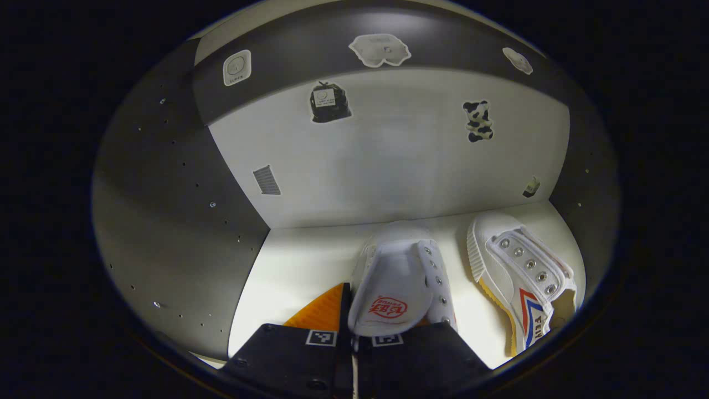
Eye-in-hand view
What's the range from the camera to the back panel near 388,160?
about 16.9 centimetres
So how far is pixel 337,163 from the pale shelf near 299,266?
about 15.0 centimetres
How much distance separates the camera from the pale shelf near 299,266?
about 20.5 centimetres
Given 30 centimetres, is pixel 236,242 nearer the camera than that? Answer yes or no.
yes
Give me the range from the camera to pixel 205,215.
about 14.4 centimetres
